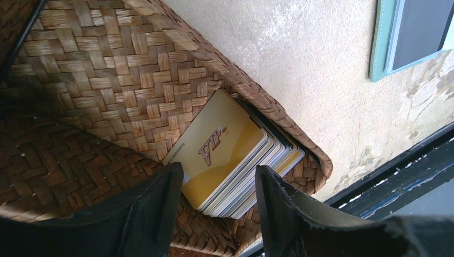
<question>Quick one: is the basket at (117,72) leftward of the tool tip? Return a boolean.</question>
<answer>True</answer>
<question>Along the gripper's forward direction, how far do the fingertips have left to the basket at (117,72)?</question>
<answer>0.053 meters.</answer>
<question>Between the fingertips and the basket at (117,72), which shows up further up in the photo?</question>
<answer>The basket at (117,72).</answer>
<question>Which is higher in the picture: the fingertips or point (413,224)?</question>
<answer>The fingertips.</answer>
